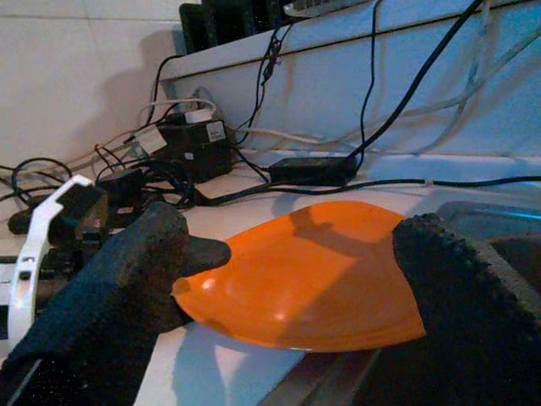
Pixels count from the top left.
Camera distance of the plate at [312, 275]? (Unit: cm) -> 29.8 centimeters.
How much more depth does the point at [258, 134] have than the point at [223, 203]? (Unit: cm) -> 12.7 centimeters.
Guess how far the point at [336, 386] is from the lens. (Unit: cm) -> 19.8 centimeters.
